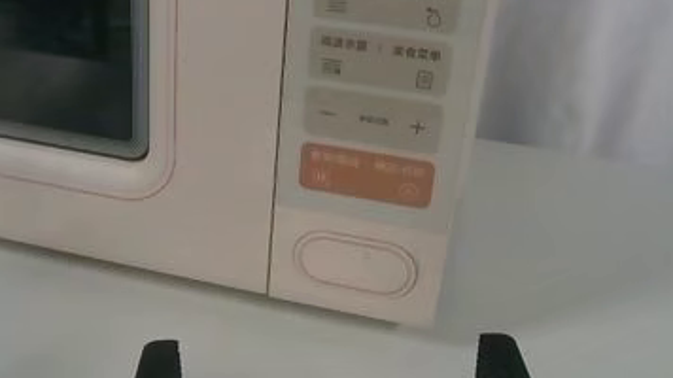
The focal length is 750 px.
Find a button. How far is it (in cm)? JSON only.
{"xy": [343, 259], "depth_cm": 34.8}
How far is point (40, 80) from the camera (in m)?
0.362
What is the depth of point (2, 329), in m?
0.346
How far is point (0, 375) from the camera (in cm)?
32.0
